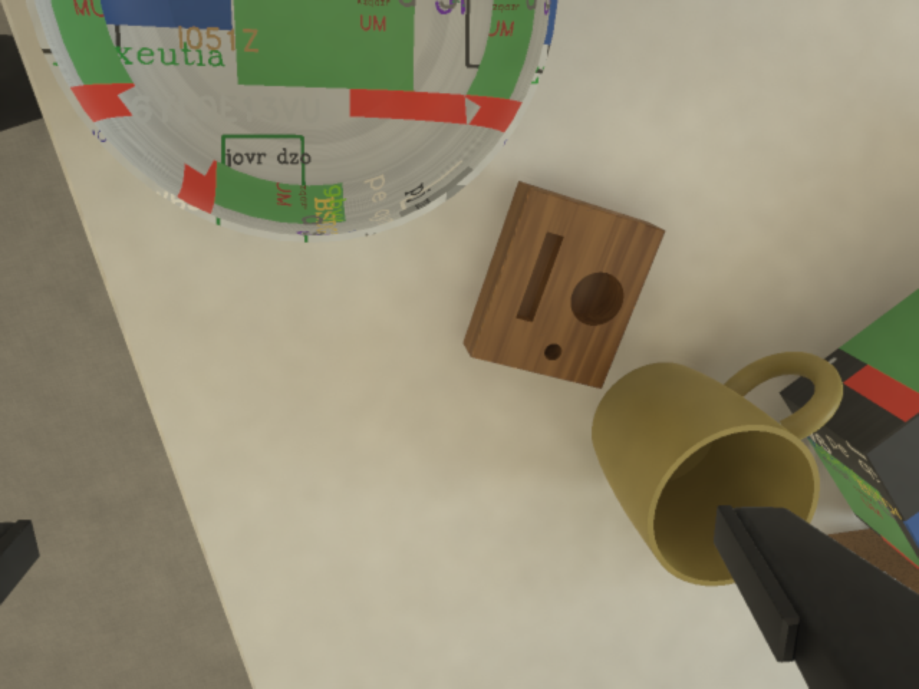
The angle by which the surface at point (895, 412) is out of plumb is 0 degrees.
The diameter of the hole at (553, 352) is 0.3 in.
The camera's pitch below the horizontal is 66 degrees.
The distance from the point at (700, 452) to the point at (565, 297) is 4.4 in.
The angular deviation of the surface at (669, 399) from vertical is 2 degrees.
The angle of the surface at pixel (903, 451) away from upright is 90 degrees.
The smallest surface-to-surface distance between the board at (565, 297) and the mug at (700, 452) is 0.4 in.
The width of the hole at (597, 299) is 0.9 in.
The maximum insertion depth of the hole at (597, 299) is 0.6 in.
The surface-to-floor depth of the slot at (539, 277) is 0.3 in.
